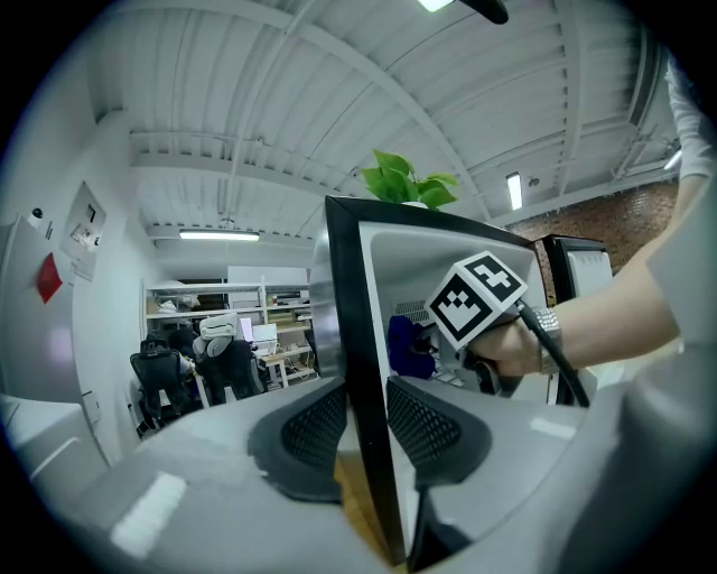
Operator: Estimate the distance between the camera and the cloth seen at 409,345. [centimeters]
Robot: Around 25.0 cm.
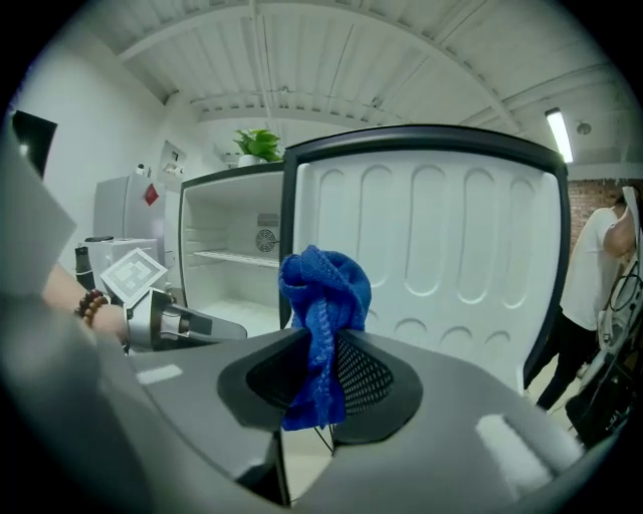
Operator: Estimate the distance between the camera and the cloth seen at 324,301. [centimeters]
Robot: Around 10.0 cm.
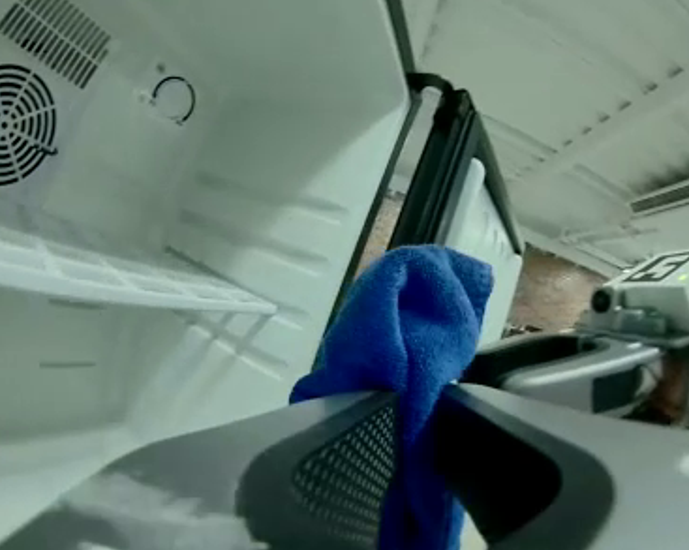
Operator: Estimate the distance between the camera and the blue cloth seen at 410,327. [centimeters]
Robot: Around 10.5 cm.
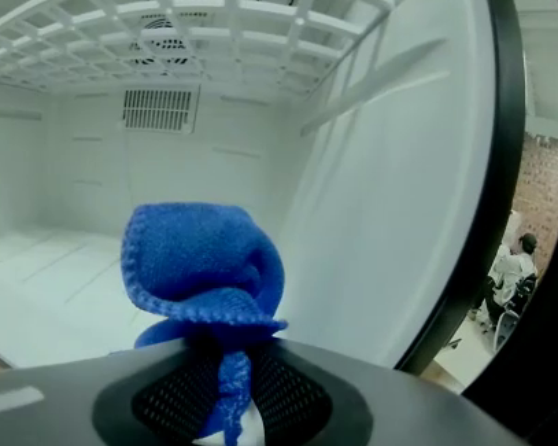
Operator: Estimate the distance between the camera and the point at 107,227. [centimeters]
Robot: Around 22.7 cm.
